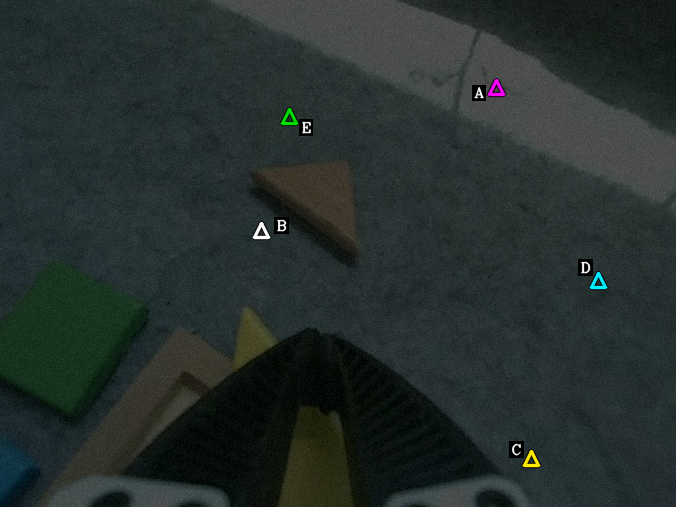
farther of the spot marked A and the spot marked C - The spot marked A.
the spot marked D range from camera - 163 mm.
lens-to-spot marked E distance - 187 mm.
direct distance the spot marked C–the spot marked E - 145 mm.
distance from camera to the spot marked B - 167 mm.
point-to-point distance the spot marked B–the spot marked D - 117 mm.
